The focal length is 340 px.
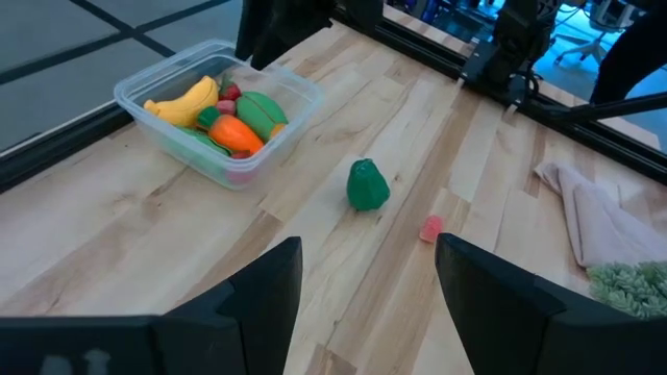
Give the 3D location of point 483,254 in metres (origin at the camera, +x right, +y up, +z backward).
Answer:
(0.038, -0.017, -0.088)

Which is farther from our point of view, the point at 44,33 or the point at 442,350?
the point at 44,33

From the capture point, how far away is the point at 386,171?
45.2cm

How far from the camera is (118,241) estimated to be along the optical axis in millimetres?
309

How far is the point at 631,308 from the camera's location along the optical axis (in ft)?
0.881

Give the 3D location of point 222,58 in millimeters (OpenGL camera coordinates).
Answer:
(-149, 173, -438)

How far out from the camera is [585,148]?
2.025 ft

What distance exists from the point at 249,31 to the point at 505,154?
1.419 feet

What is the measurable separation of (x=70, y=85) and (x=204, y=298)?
6.480ft

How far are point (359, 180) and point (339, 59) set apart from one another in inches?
12.80

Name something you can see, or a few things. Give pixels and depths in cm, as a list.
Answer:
- filled tupperware (178, 115): 38.0 cm

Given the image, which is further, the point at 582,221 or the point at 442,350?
the point at 582,221

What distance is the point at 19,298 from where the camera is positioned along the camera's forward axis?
26.3 centimetres

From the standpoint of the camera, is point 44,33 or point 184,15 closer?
point 44,33

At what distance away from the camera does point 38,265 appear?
0.281 meters

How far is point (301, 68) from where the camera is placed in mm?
558

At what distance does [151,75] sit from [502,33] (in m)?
0.550

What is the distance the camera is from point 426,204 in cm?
43.1
